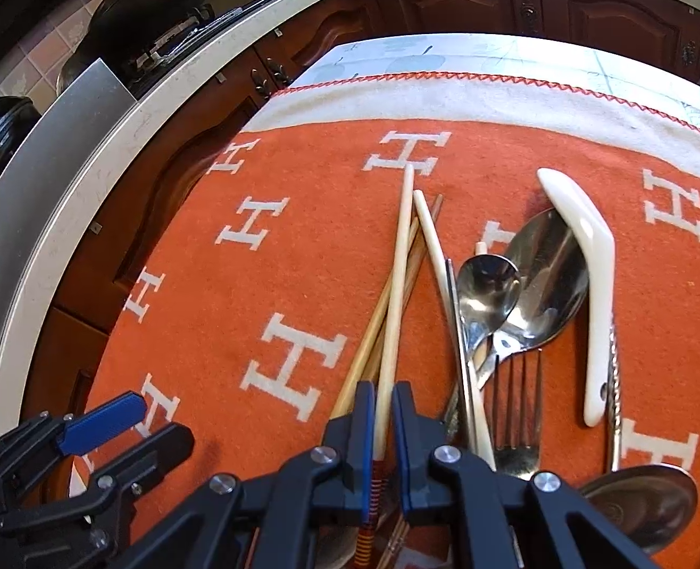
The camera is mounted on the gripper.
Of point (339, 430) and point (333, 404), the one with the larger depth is point (333, 404).
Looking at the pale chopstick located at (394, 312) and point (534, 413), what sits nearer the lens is point (534, 413).
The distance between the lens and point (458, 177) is seven inches.
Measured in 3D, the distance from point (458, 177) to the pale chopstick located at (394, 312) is four inches.
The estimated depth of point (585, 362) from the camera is four inches.
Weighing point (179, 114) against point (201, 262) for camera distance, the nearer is point (201, 262).
